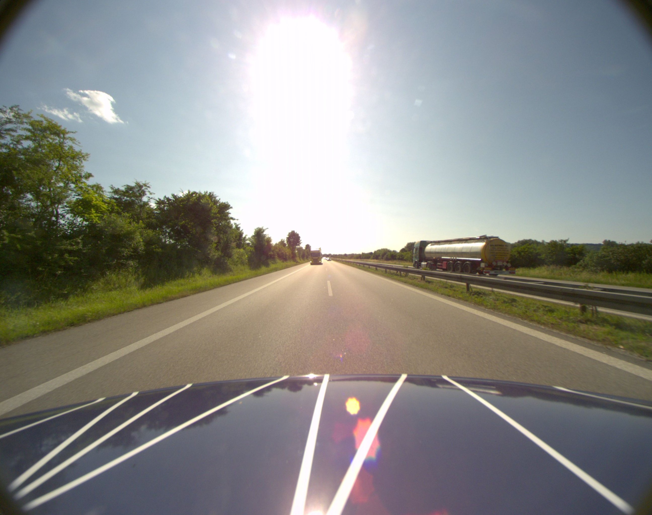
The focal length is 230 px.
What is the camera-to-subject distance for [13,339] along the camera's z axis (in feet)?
16.3

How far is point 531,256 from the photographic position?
1543 cm

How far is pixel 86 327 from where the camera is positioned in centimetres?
595

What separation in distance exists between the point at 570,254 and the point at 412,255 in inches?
1654

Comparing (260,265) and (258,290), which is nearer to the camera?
(258,290)

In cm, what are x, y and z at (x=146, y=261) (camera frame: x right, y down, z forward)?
(-1103, 7, 1393)

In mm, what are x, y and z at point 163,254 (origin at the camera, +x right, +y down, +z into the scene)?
(-10664, -347, 14919)

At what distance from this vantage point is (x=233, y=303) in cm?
865

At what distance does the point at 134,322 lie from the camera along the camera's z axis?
20.8ft

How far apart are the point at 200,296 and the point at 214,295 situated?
0.76m

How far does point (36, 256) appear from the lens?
8.09m

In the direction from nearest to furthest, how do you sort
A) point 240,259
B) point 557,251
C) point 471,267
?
point 471,267, point 240,259, point 557,251

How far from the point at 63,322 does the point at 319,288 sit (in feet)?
29.5

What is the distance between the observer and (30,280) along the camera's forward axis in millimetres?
8124

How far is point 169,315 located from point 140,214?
15365 millimetres

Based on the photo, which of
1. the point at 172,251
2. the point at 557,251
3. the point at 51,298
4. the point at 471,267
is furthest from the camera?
the point at 557,251

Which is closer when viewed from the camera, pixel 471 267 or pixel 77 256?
pixel 77 256

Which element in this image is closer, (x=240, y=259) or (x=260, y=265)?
(x=240, y=259)

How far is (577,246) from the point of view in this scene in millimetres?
26817

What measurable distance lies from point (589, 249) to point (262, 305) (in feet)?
122

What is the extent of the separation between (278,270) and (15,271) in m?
22.9

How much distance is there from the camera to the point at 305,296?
10011 millimetres

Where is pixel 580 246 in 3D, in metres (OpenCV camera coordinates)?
(29.27, -1.54, 26.51)
